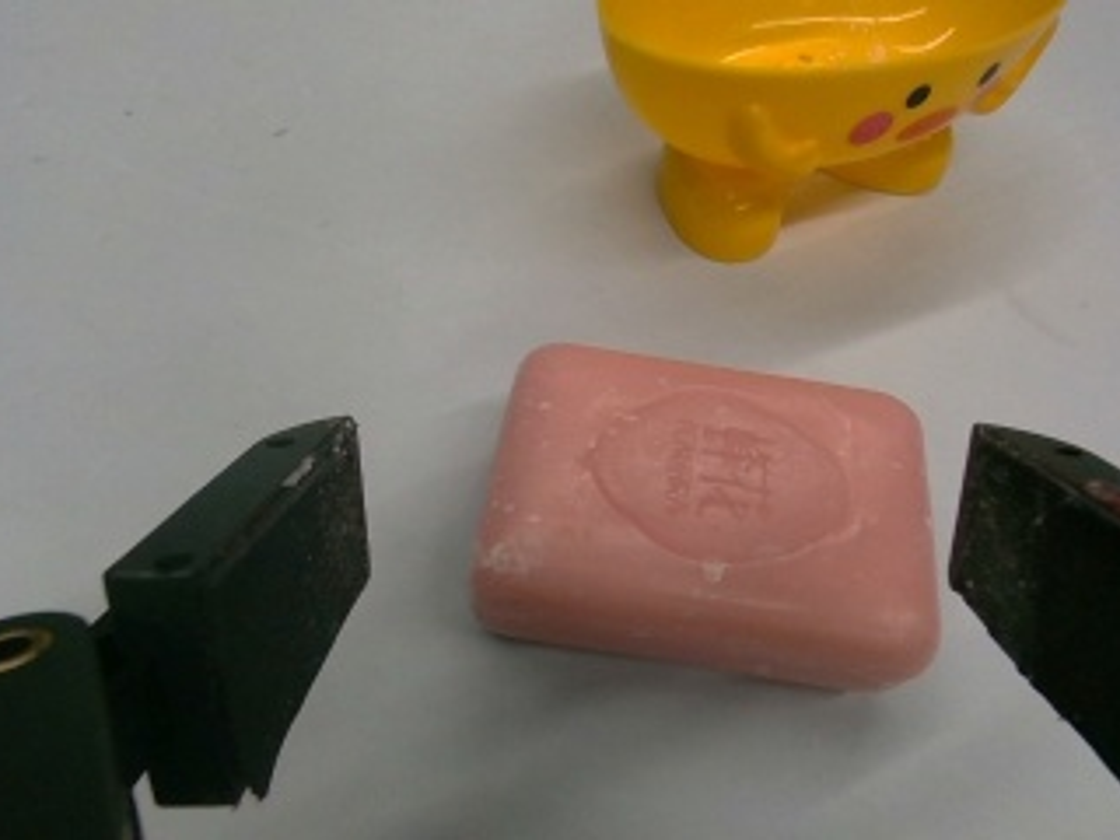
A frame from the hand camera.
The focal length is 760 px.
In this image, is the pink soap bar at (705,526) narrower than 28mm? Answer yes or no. no
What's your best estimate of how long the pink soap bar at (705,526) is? 7.3cm
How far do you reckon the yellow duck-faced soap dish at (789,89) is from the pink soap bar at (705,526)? 8.9cm
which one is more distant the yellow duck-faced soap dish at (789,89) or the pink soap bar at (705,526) the yellow duck-faced soap dish
